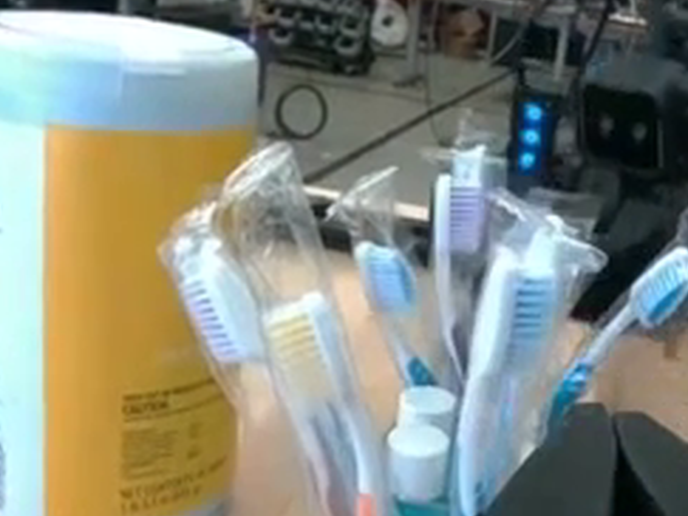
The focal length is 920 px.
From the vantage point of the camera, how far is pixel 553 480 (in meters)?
0.082

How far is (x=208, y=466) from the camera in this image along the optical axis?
0.355m

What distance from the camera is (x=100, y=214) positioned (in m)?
0.328

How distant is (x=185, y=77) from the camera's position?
330mm

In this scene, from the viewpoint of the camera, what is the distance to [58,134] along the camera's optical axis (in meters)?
0.321

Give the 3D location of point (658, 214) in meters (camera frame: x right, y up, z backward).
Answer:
(0.128, 0.018, -0.360)

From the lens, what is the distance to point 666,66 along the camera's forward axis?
0.365m

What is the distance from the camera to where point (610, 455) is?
0.086 metres

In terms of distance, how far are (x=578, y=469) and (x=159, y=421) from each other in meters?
0.276

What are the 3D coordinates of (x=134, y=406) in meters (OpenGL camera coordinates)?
(-0.071, -0.052, -0.340)

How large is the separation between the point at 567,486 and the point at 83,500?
0.291m

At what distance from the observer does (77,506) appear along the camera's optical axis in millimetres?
342

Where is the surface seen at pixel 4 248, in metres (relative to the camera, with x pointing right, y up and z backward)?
(-0.111, 0.003, -0.337)

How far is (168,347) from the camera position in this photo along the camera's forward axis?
34.0 centimetres
